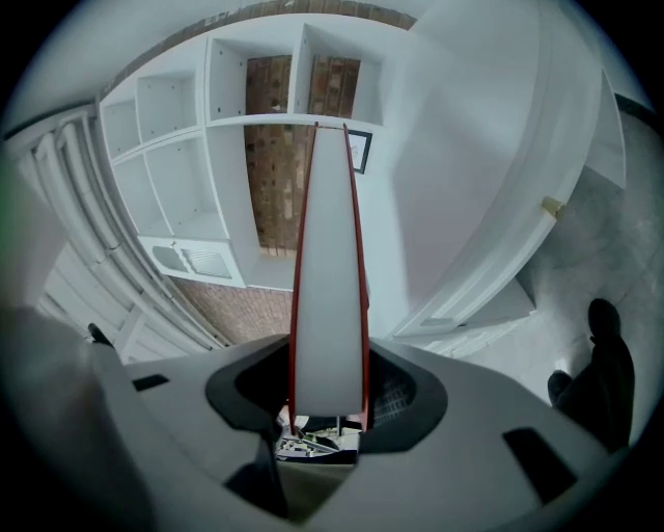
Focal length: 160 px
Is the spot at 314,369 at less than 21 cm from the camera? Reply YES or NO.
YES
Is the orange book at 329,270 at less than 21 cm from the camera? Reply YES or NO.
YES
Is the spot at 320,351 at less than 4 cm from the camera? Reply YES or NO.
NO
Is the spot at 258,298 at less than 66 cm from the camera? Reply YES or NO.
NO
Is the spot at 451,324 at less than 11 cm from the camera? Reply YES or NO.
NO
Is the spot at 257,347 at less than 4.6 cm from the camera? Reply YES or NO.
NO
